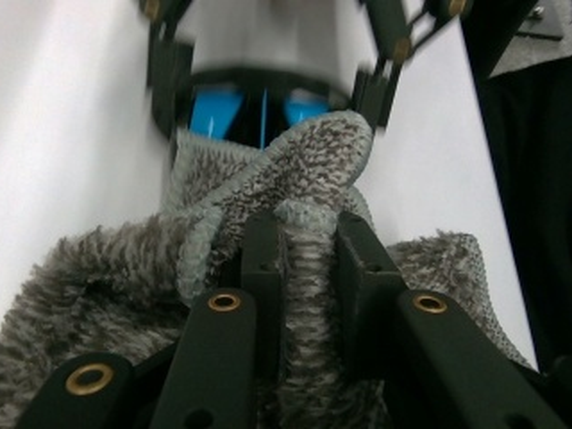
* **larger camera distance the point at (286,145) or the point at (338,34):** the point at (338,34)
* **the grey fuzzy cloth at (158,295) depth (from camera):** 9.4 centimetres
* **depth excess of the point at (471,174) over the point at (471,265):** 8.4 centimetres
